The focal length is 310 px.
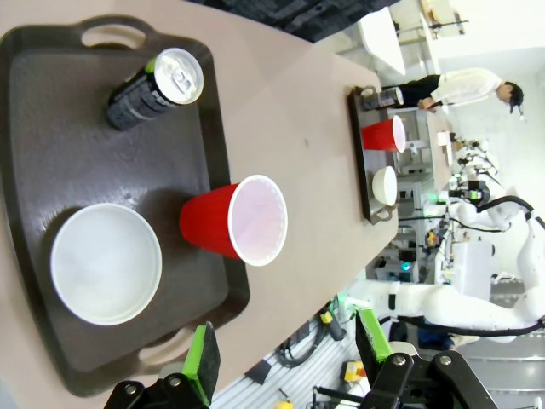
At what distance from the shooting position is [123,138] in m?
0.314

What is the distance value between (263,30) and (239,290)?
1.522 feet

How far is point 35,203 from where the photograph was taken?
237 mm

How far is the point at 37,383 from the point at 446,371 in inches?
13.85

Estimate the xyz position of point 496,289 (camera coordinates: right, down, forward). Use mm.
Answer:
(3288, 1172, 3590)

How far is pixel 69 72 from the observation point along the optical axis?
257 millimetres

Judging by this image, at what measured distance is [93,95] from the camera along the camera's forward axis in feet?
0.928

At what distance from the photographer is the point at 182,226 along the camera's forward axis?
0.369 m

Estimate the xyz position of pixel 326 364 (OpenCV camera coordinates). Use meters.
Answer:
(0.187, 0.530, 0.958)

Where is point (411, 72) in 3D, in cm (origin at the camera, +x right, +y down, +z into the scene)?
(201.9, -198.6, 385.3)

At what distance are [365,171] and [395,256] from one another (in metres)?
2.240

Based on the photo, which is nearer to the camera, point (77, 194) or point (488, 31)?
point (77, 194)

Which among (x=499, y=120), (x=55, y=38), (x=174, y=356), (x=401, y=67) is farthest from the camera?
(x=499, y=120)

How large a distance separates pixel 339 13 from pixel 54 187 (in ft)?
1.941

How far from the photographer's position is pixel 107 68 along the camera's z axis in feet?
0.965

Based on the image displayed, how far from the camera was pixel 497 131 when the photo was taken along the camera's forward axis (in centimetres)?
397.6

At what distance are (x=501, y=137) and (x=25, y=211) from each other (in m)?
5.549

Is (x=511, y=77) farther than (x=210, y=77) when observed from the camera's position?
Yes

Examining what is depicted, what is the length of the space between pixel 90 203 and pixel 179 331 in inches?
7.69

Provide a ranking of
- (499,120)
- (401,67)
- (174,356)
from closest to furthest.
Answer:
(174,356) < (401,67) < (499,120)

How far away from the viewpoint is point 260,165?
50.4 cm

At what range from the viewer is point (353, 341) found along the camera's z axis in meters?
1.125

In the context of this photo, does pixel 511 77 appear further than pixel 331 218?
Yes
